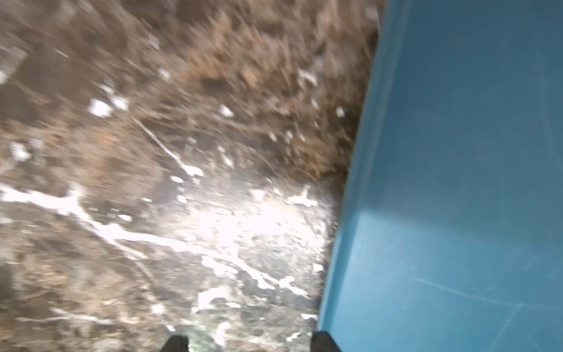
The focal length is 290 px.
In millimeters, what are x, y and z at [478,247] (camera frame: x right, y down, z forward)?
(84, 29, 137)

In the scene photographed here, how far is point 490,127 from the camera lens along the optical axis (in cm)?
12.3

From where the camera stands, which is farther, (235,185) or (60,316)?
(60,316)

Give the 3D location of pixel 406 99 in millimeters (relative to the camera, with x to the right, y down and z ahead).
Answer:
(49, -28, 123)

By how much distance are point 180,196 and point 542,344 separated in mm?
185

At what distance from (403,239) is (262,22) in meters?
0.109

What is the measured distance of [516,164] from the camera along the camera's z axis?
4.95 inches

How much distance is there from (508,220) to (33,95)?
0.769 ft

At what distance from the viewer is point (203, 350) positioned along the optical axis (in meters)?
0.181

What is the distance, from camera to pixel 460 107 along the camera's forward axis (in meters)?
0.122

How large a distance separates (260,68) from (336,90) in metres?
0.034

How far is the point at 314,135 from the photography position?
13.5 centimetres

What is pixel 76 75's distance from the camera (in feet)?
0.453

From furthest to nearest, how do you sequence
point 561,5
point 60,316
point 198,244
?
point 60,316
point 198,244
point 561,5

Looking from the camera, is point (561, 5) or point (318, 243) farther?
point (318, 243)

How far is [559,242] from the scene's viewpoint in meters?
0.132

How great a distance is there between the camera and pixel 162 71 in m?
0.134

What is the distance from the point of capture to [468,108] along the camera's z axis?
122 mm

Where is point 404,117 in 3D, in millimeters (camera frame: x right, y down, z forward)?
(49, -22, 125)

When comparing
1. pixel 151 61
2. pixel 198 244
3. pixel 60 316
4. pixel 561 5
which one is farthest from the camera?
pixel 60 316

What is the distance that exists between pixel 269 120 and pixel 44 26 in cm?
12.0

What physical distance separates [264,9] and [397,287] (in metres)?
0.133

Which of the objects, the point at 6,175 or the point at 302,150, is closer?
the point at 302,150
